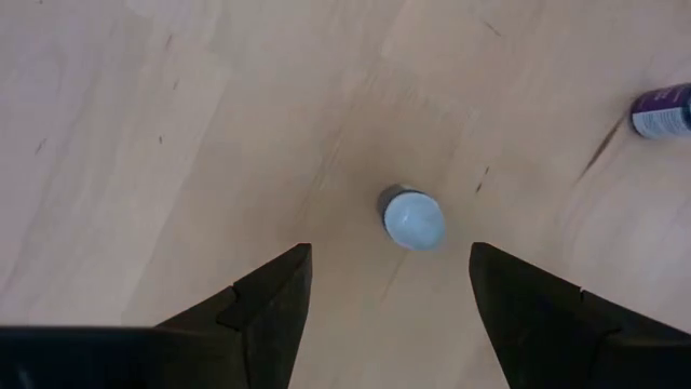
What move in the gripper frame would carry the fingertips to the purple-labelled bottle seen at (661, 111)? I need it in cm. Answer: 10.4 centimetres to the right; 4.2 centimetres up; 3.4 centimetres forward
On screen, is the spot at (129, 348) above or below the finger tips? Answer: Below
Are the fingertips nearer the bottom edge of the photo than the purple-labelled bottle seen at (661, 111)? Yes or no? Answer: Yes
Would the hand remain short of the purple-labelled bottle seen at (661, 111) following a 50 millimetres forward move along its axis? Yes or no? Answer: No
